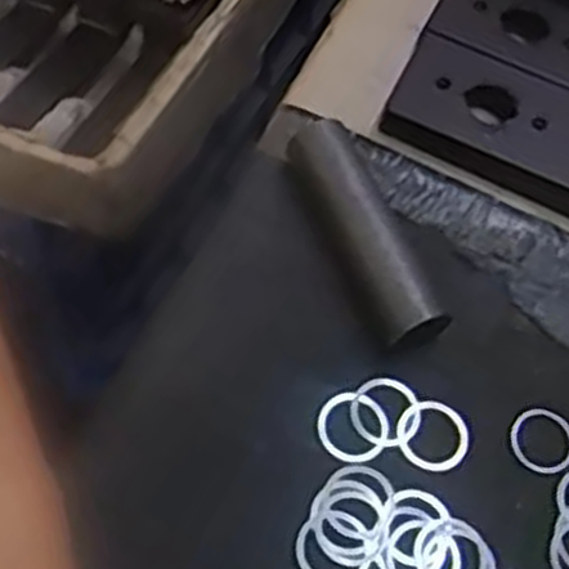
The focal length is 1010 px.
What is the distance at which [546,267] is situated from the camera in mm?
402

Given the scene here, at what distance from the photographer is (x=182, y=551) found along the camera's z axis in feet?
1.126

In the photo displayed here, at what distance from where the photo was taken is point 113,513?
0.346 meters

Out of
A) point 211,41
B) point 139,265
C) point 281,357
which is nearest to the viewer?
point 281,357

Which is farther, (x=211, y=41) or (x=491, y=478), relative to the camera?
(x=211, y=41)

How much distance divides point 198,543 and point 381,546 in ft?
0.201

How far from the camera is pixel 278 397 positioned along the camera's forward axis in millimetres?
366

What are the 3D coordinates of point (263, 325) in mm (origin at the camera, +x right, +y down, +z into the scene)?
(-8, 15, 380)

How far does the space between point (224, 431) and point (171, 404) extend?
22mm

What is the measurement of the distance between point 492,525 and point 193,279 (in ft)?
0.460

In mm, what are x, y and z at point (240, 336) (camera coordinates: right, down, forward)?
(-17, 19, 378)

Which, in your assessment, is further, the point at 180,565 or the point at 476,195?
the point at 476,195

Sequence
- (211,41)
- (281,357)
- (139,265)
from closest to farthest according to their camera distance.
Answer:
(281,357)
(211,41)
(139,265)

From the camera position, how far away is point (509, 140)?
40.8cm

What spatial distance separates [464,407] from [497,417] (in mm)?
13

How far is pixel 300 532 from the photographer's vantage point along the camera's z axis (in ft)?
1.131

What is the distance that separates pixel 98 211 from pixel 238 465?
27.2cm

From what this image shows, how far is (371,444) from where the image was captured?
36.0 cm

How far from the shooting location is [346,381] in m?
0.370

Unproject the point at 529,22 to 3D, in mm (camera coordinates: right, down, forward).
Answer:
(108, -116, 438)

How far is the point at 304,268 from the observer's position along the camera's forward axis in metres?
0.389

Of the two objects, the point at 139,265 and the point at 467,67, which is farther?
the point at 139,265

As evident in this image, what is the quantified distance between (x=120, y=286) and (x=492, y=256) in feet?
1.709
